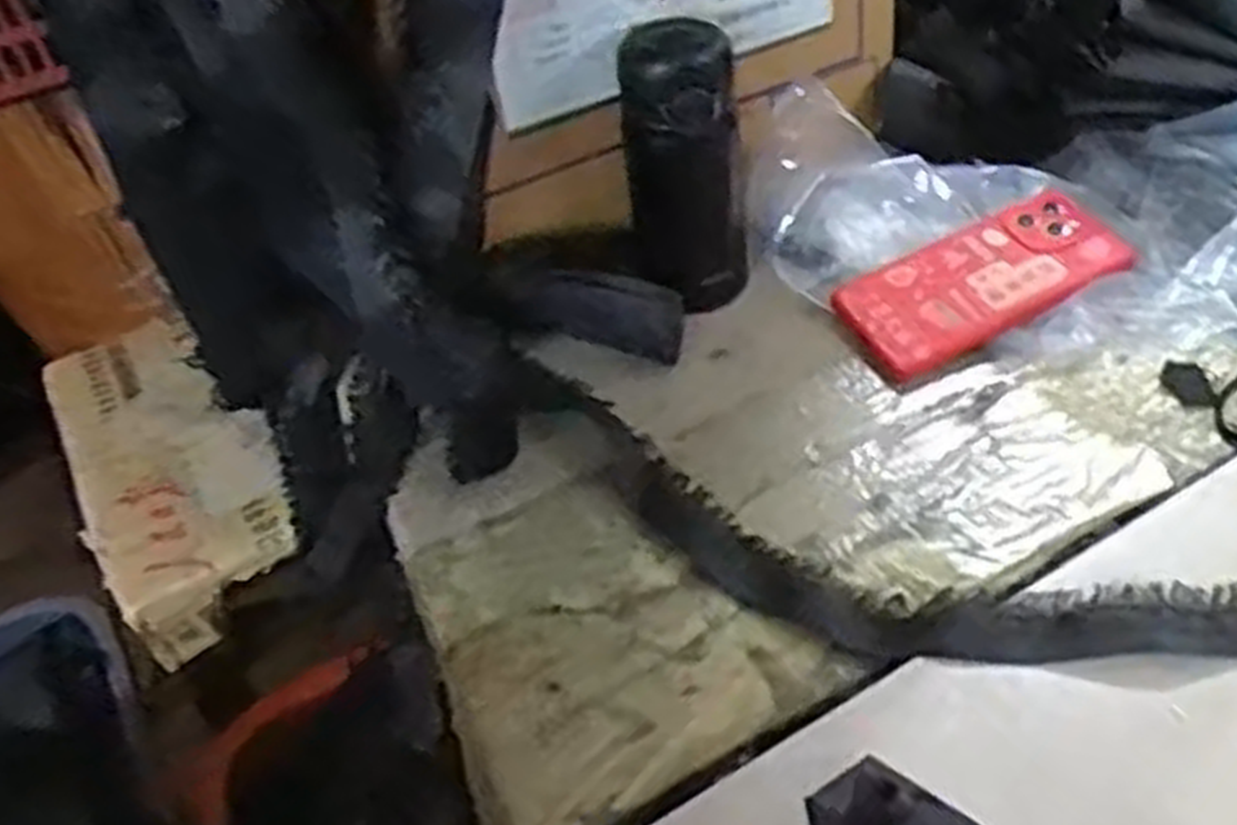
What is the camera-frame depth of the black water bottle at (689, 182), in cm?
65.0
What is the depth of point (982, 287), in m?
0.668
